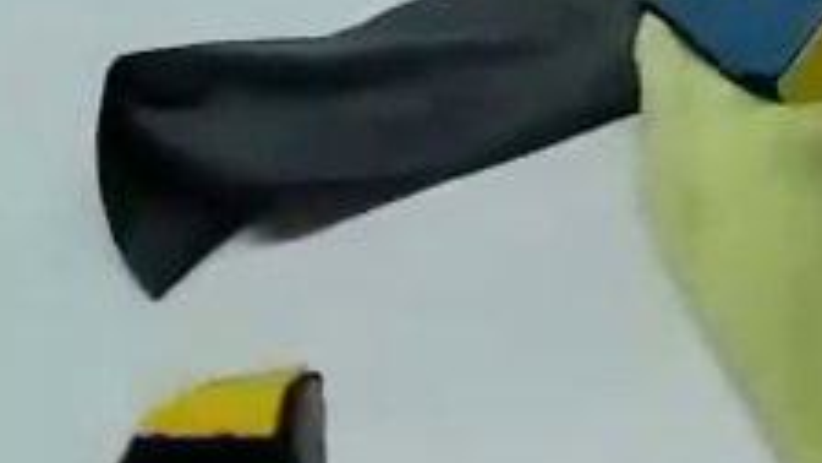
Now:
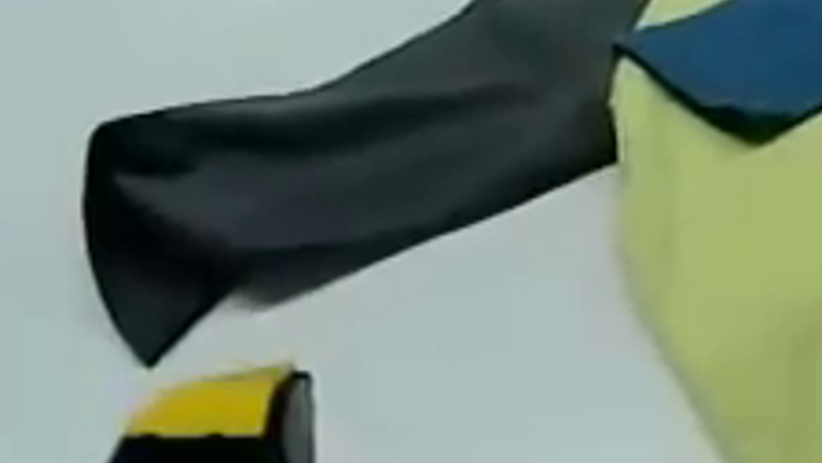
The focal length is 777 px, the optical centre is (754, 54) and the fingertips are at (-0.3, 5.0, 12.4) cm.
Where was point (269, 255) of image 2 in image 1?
[287, 189]
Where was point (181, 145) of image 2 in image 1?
[199, 81]
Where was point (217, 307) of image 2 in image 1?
[232, 239]
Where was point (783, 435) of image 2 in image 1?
[802, 383]
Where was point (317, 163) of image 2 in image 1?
[338, 102]
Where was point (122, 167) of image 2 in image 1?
[138, 100]
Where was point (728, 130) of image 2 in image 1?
[750, 88]
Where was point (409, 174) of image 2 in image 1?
[431, 115]
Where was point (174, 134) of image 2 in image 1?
[192, 70]
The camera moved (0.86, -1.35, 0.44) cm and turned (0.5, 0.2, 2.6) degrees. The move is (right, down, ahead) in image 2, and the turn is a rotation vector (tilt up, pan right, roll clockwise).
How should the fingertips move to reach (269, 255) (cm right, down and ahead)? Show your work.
Same point in image 1: (287, 189)
Lens distortion: too large to triangulate
Estimated depth ≈ 22.9 cm
Right of the camera ≈ -17.2 cm
Down from the camera ≈ 7.1 cm
Offset = (right, down, depth) - fingertips = (-17.2, 7.1, 22.9) - (-0.3, 5.0, 12.4) = (-16.9, 2.1, 10.5) cm
Between the fingers? no
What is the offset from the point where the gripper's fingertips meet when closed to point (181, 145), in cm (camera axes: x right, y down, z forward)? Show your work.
Same point in image 1: (199, 81)
Lens distortion: too large to triangulate
Estimated depth ≈ 24.9 cm
Right of the camera ≈ -23.2 cm
Down from the camera ≈ 3.7 cm
Offset = (right, down, depth) - fingertips = (-23.2, 3.7, 24.9) - (-0.3, 5.0, 12.4) = (-22.9, -1.3, 12.5) cm
Between the fingers? no
